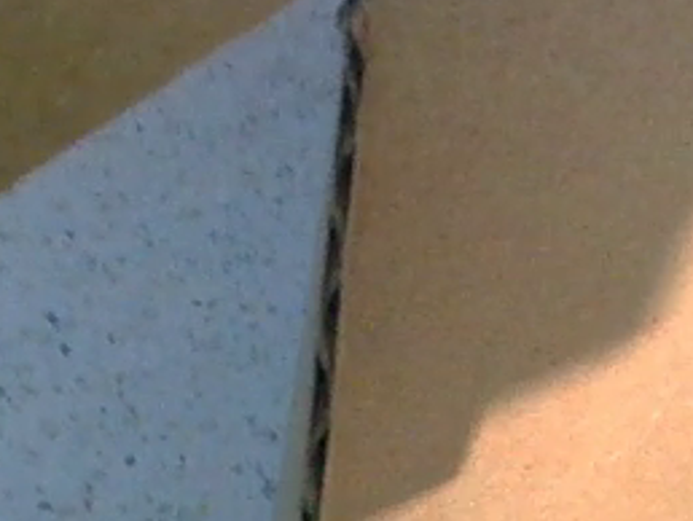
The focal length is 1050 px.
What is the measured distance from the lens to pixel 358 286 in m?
0.07

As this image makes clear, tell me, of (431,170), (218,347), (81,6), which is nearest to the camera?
(81,6)

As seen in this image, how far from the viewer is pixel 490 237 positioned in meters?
0.08

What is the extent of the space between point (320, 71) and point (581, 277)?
0.28m

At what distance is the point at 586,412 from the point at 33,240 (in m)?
0.24

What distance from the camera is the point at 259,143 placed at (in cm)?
34.1

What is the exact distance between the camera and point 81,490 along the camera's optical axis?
0.28 metres

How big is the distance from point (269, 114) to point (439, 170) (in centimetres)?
28.4

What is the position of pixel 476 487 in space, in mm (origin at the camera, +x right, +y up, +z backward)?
(13, -24, -111)

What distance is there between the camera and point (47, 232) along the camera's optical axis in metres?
0.32

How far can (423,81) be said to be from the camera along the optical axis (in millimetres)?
62

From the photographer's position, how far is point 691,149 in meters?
0.08

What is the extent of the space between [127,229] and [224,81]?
6.6 cm

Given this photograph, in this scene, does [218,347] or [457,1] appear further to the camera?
[218,347]

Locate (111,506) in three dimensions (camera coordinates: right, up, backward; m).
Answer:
(-0.063, -0.066, -0.278)

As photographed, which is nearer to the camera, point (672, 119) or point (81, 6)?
point (81, 6)

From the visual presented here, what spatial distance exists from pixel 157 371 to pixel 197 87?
10.7 cm

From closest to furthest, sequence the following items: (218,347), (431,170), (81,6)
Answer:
(81,6) → (431,170) → (218,347)

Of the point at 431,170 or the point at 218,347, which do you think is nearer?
the point at 431,170

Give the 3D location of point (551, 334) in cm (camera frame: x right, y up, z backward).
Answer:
(1.8, -0.6, -9.4)

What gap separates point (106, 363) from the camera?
30.0 centimetres

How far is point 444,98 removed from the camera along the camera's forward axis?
0.208 feet
